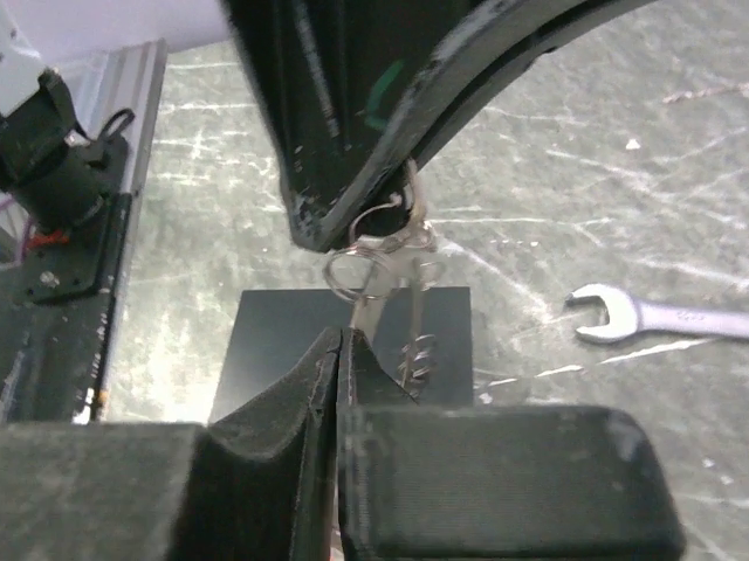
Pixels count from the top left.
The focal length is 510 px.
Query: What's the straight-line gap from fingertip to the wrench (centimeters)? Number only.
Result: 25.2
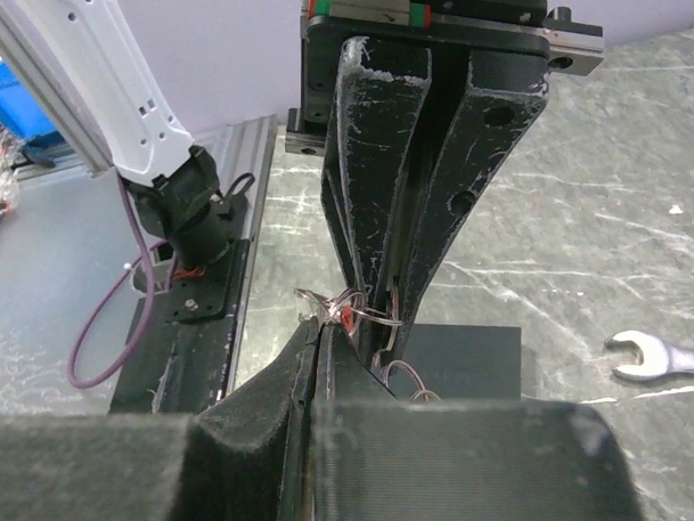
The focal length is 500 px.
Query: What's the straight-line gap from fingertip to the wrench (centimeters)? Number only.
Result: 33.4
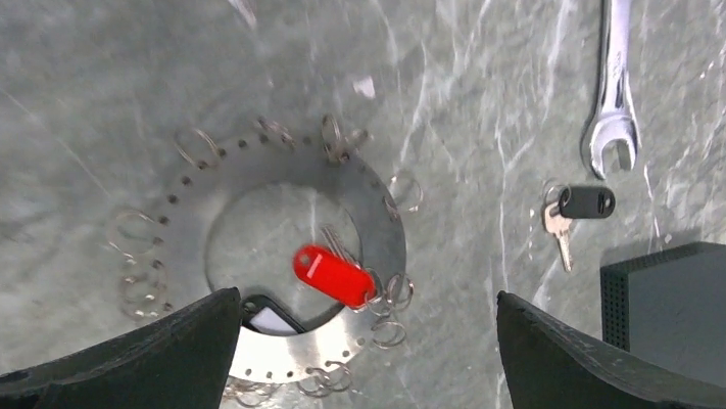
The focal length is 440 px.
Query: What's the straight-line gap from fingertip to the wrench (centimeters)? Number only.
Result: 23.9
